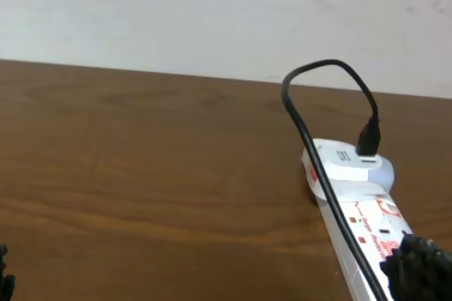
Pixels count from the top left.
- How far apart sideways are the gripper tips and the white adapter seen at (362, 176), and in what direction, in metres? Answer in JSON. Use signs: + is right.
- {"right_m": 0.159}
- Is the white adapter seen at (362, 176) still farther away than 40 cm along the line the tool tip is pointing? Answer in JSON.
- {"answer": false}
